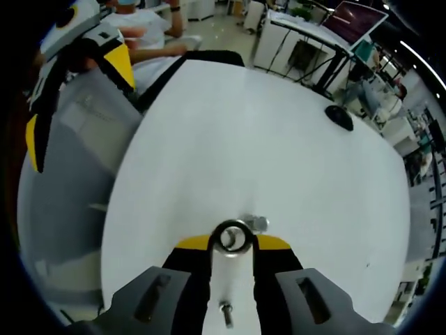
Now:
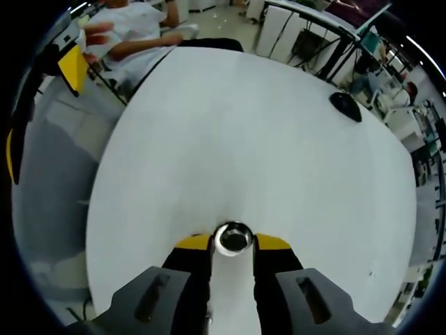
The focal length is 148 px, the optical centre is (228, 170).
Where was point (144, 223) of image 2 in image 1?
[167, 222]
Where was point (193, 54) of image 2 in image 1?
[203, 68]
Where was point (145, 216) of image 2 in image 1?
[169, 215]
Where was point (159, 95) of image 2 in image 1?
[176, 107]
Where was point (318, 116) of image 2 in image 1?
[315, 128]
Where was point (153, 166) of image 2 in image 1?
[175, 171]
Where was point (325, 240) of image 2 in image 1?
[324, 233]
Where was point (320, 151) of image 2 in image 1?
[317, 158]
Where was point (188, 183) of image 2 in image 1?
[208, 186]
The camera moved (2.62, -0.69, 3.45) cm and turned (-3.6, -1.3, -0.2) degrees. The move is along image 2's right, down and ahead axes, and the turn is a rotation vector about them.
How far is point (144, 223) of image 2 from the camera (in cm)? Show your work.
Same point in image 1: (167, 222)
Lens distortion: too large to triangulate
Depth ≈ 16.0 cm
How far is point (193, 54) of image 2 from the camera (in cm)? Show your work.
Same point in image 1: (203, 68)
Lens distortion: too large to triangulate
Depth ≈ 26.6 cm
